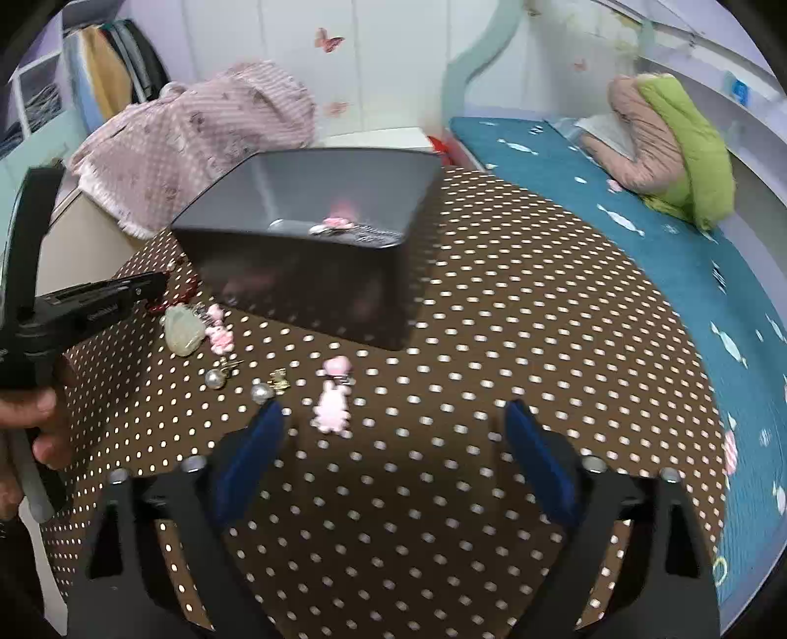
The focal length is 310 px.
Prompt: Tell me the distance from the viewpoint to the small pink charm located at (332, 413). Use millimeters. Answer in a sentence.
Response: It's roughly 131 mm from the lens.

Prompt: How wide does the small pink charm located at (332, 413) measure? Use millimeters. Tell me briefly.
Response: About 15 mm across.

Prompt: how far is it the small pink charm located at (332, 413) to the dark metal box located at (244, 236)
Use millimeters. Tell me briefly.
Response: Around 89 mm.

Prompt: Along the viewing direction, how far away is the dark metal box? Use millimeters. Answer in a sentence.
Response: It's roughly 119 mm from the lens.

